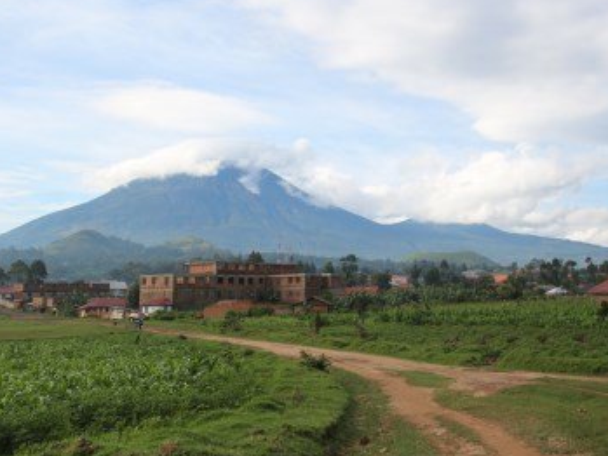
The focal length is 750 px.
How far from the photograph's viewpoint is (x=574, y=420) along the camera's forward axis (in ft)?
55.0

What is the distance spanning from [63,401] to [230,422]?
4.22 meters

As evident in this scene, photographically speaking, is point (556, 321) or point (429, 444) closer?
point (429, 444)

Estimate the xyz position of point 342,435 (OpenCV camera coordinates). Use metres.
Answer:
(0.87, 4.75, 17.03)

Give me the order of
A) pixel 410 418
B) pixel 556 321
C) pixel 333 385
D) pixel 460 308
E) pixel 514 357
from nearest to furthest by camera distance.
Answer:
1. pixel 410 418
2. pixel 333 385
3. pixel 514 357
4. pixel 556 321
5. pixel 460 308

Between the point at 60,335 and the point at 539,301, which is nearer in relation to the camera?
the point at 60,335

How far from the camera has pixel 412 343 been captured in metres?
43.0

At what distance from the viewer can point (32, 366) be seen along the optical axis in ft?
87.4

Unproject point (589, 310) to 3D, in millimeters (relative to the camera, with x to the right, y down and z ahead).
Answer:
(21133, 6148, 55166)

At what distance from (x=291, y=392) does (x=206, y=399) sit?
3951 mm

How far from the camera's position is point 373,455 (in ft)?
49.6

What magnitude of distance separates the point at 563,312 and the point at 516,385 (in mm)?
33977

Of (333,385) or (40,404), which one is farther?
(333,385)

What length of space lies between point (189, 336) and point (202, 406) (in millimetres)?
37917

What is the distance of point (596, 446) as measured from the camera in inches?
564

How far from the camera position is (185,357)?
31.2 meters

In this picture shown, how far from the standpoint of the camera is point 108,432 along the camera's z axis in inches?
611

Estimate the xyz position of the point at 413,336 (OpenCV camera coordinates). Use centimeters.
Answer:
(693, 690, 4723)

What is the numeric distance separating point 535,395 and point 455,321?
3591cm

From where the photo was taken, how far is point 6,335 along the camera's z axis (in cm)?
5896

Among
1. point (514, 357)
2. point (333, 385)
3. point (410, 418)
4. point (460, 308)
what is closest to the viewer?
point (410, 418)

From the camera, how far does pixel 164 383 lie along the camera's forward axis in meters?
21.2

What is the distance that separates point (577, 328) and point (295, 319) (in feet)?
90.3
